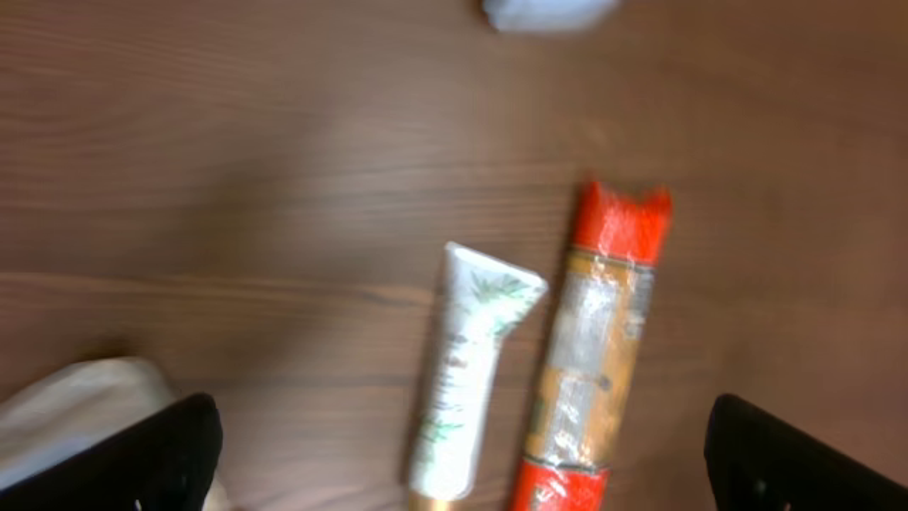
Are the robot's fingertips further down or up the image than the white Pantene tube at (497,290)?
down
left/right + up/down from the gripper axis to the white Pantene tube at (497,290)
right 32 millimeters, down 107 millimeters
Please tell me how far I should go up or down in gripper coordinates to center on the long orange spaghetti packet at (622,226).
down 72 millimeters
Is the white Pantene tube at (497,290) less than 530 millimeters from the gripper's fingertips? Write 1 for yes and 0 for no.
1
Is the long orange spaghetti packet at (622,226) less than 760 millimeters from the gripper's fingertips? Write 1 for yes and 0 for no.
1
